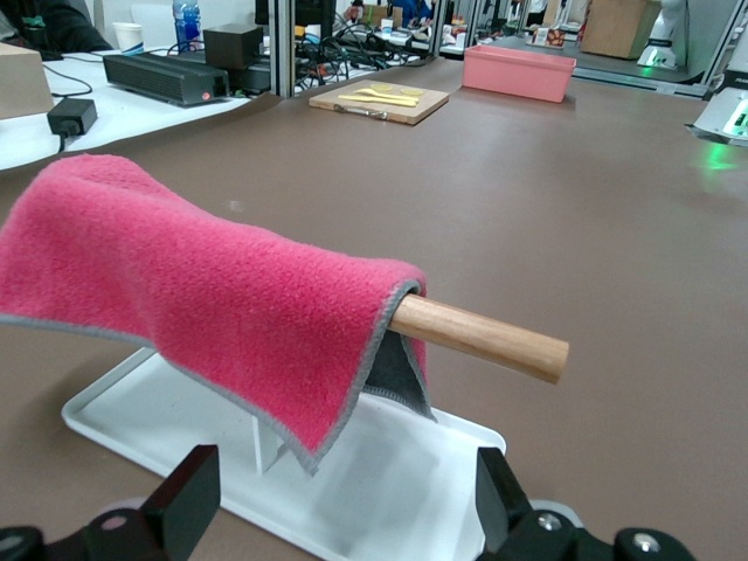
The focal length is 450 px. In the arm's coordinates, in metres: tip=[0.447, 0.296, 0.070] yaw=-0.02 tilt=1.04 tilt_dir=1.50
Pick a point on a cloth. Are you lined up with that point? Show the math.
Cloth: pixel (200, 293)
Going straight down, the gripper lands at: (343, 560)
Gap right in the picture ≈ -0.063 m
Gap up in the picture ≈ 0.047 m
Picture right, in the arm's axes = (cos(yaw), sin(yaw)) = (cos(-0.02), sin(-0.02)) = (1.000, -0.020)
Picture up, in the arm's axes = (-sin(yaw), cos(yaw)) = (0.020, 1.000)
Move = gap right × picture right + gap up × picture up = -0.063 × (1.000, -0.020) + 0.047 × (0.020, 1.000) = (-0.062, 0.048) m
Target = tip + move = (0.447, 0.296) + (-0.062, 0.048) = (0.385, 0.344) m
Distance to move = √((-0.062)² + 0.048²) = 0.078 m
Lined up (within 0.02 m)? 0.078 ≥ 0.02, so no
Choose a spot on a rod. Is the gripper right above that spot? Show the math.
Rod: pixel (479, 337)
Going straight down, the gripper lands at: (343, 560)
Gap right in the picture ≈ 0.041 m
Gap up in the picture ≈ 0.016 m
Picture right, in the arm's axes = (cos(yaw), sin(yaw)) = (cos(-0.02), sin(-0.02)) = (1.000, -0.020)
Picture up, in the arm's axes = (-sin(yaw), cos(yaw)) = (0.020, 1.000)
Move = gap right × picture right + gap up × picture up = 0.041 × (1.000, -0.020) + 0.016 × (0.020, 1.000) = (0.041, 0.015) m
Target = tip + move = (0.447, 0.296) + (0.041, 0.015) = (0.488, 0.311) m
Distance to move = √(0.041² + 0.015²) = 0.044 m
Lined up (within 0.02 m)? 0.044 ≥ 0.02, so no
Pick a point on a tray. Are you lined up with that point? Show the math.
Tray: pixel (386, 492)
Going straight down, the gripper lands at: (343, 560)
Gap right in the picture ≈ 0.020 m
Gap up in the picture ≈ 0.033 m
Picture right, in the arm's axes = (cos(yaw), sin(yaw)) = (cos(-0.02), sin(-0.02)) = (1.000, -0.020)
Picture up, in the arm's axes = (-sin(yaw), cos(yaw)) = (0.020, 1.000)
Move = gap right × picture right + gap up × picture up = 0.020 × (1.000, -0.020) + 0.033 × (0.020, 1.000) = (0.021, 0.033) m
Target = tip + move = (0.447, 0.296) + (0.021, 0.033) = (0.468, 0.329) m
Distance to move = √(0.021² + 0.033²) = 0.039 m
Lined up (within 0.02 m)? 0.039 ≥ 0.02, so no
